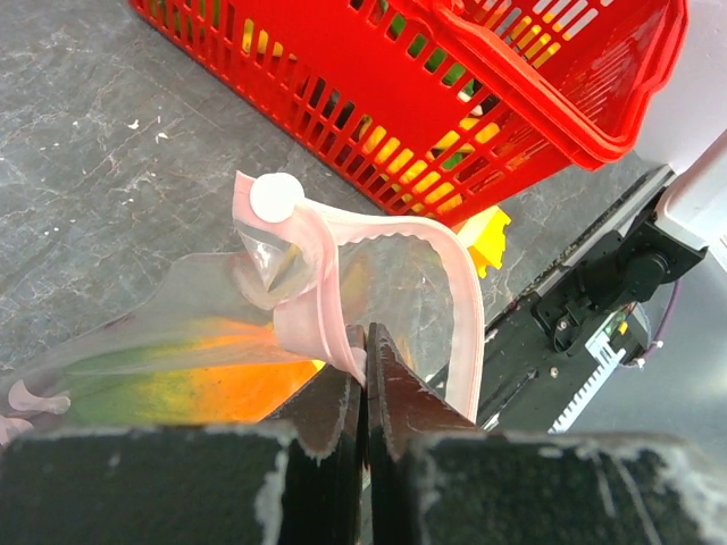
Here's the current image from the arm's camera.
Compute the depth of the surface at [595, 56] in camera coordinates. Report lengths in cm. 48.4 cm
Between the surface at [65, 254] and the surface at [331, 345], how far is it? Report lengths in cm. 34.2 cm
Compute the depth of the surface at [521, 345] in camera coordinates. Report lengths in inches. 20.4 in
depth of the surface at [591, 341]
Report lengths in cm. 55.8 cm
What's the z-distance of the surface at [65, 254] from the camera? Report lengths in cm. 38.6 cm
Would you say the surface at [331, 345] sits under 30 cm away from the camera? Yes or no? yes
